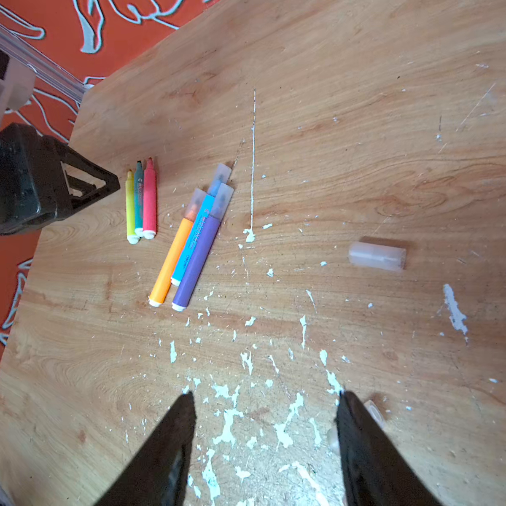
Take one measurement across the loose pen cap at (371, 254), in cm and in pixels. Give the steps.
Physical size ≈ 3.8 cm
Opposite edges: (348, 251), (405, 260)
Apparent size = sqrt((405 - 348)^2 + (260 - 251)^2) = 58 px
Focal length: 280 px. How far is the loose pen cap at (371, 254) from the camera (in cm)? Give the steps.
Depth = focal length * physical size / apparent size = 280 * 3.8 / 58 = 18.3 cm
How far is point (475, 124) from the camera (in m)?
0.20
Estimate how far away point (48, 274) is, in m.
0.52
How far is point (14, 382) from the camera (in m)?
0.48
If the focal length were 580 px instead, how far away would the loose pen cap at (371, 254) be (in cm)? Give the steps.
Depth = focal length * physical size / apparent size = 580 * 3.8 / 58 = 38.0 cm
